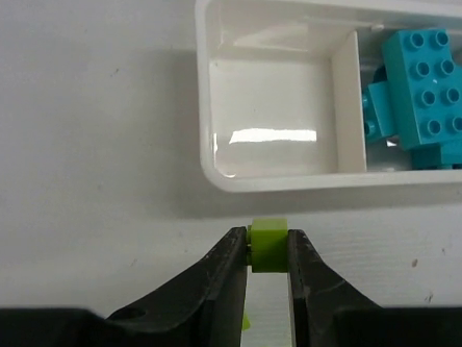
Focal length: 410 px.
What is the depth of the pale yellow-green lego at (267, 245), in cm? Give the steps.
True size ≈ 2.0 cm
Opposite edges: (267, 218), (267, 272)
Size in the image = 272 - 218 = 54 px
Depth = focal length × true size / size in the image = 410 × 2.0 / 54 = 15.2 cm
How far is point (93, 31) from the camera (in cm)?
23.0
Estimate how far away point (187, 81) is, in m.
0.243
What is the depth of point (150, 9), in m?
0.240
